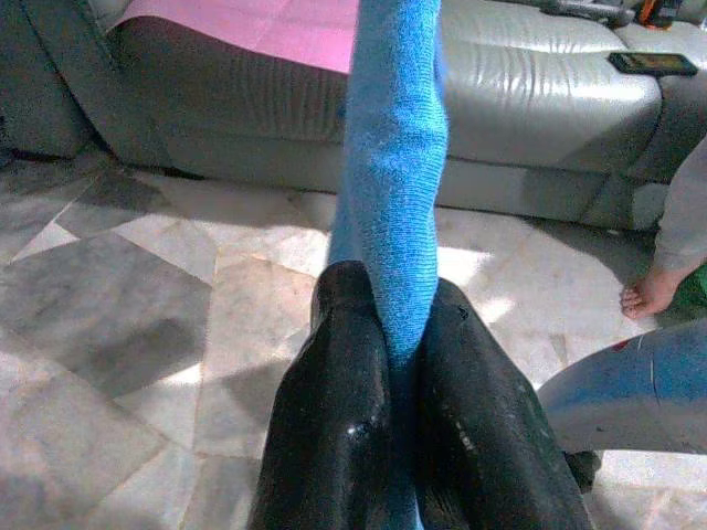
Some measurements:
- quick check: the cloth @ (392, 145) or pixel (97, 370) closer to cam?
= cloth @ (392, 145)
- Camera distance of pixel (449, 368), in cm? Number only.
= 6.3
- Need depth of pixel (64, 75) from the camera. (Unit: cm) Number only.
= 97.8
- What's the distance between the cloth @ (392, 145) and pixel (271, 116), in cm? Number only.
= 95.3
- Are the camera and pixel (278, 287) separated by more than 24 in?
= yes
